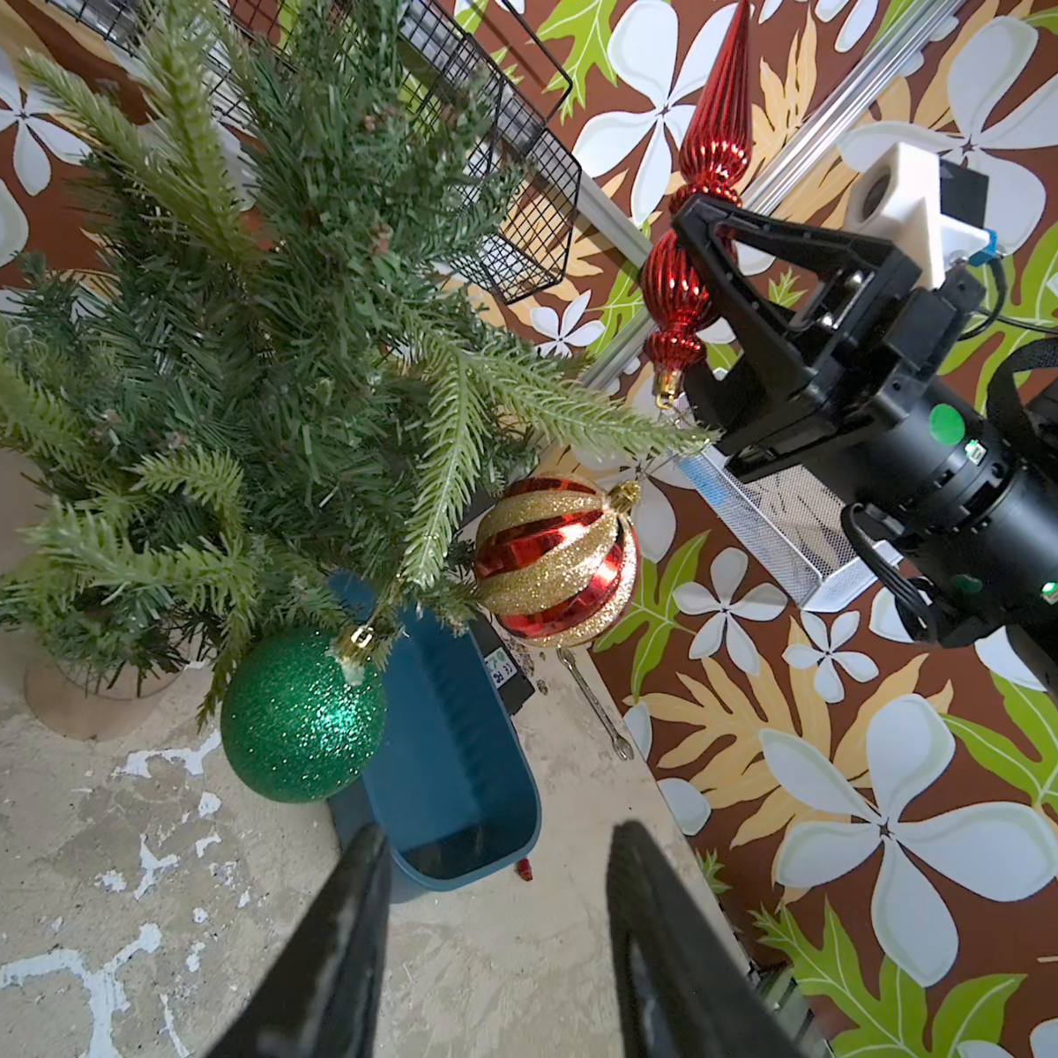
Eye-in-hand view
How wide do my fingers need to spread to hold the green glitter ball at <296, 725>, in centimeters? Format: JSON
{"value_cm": 5.3}
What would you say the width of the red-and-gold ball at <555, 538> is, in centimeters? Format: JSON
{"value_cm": 6.9}
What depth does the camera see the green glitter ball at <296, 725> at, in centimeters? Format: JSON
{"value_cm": 19.3}
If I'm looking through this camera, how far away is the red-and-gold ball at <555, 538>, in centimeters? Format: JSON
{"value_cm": 24.1}
